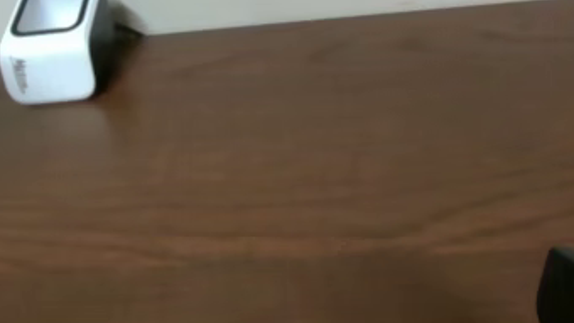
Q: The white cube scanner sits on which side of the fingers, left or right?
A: left
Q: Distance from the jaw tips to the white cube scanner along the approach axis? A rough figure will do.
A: roughly 38 cm
